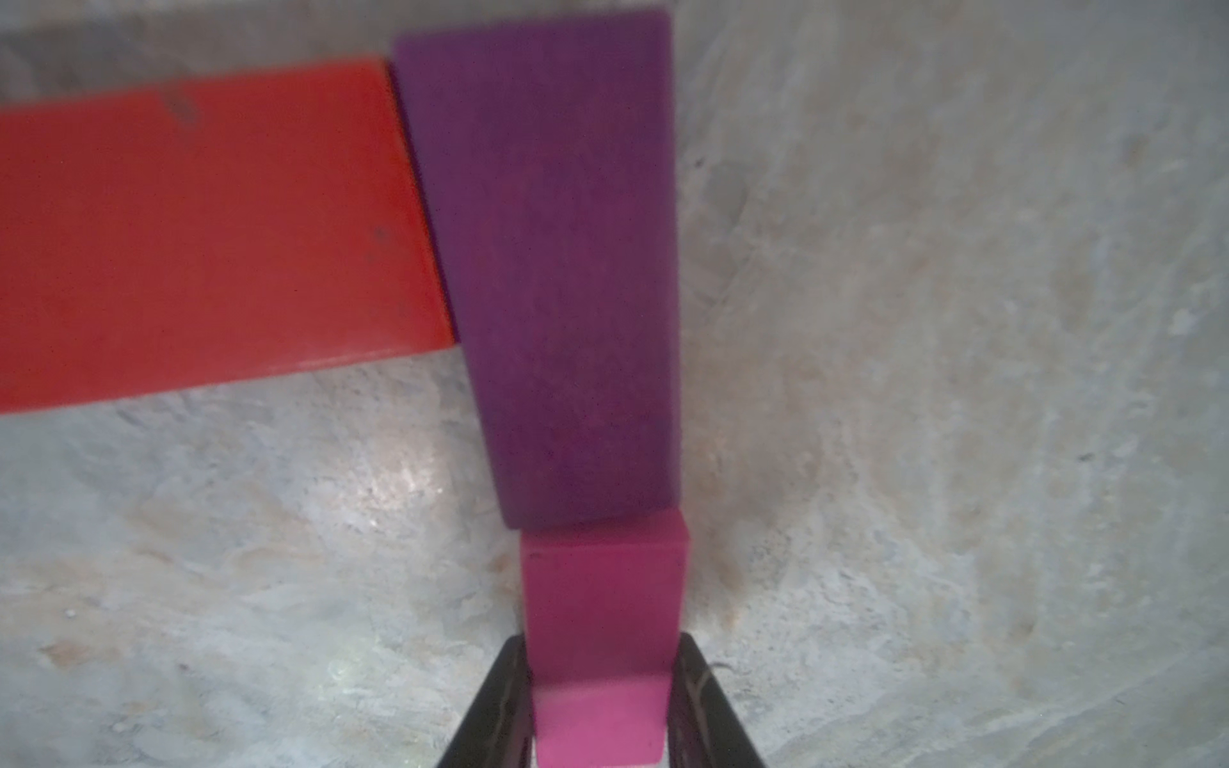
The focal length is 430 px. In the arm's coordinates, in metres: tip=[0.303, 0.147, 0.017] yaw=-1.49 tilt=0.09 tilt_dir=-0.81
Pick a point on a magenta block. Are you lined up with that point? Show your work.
Magenta block: pixel (602, 599)
Going straight down, the gripper lands at: (600, 648)
Offset right in the picture ≈ 0.000 m
Offset up in the picture ≈ 0.025 m
Picture right, in the arm's axes = (cos(yaw), sin(yaw)) = (cos(-1.49), sin(-1.49)) = (0.081, -0.997)
Picture up, in the arm's axes = (-sin(yaw), cos(yaw)) = (0.997, 0.081)
Move = offset right · picture right + offset up · picture up = 0.000 · (0.081, -0.997) + 0.025 · (0.997, 0.081) = (0.025, 0.002) m
Goal = tip + move = (0.303, 0.147) + (0.025, 0.002) = (0.328, 0.149) m
Distance to move = √(0.025² + 0.002²) = 0.025 m
Lined up (within 0.02 m)? 0.025 ≥ 0.02, so no
